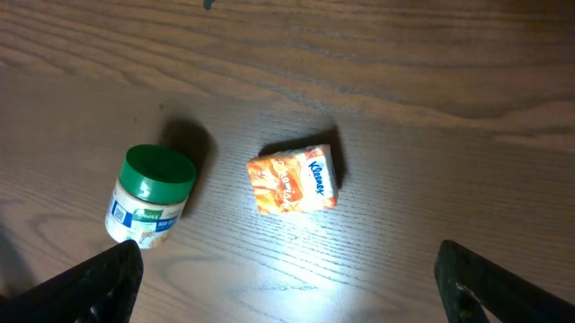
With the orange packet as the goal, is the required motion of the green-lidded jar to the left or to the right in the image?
right

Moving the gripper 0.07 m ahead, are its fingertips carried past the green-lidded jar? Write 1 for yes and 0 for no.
0

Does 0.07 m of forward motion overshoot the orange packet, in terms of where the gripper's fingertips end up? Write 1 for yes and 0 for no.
0

